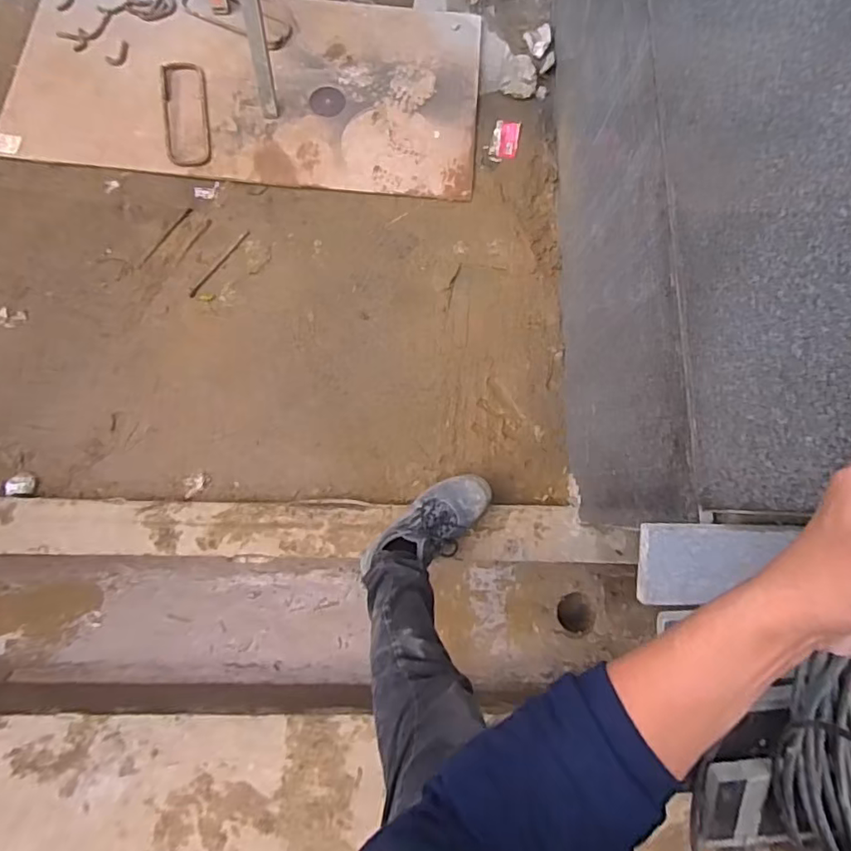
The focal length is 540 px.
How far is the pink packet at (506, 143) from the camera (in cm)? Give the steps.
Opposite edges: (508, 121), (500, 161)
True size ≈ 11.4 cm
Apparent size = √((508 - 500)² + (161 - 121)²) = 41 px
Depth = focal length · true size / apparent size = 540 · 11.4 / 41 = 150.1 cm
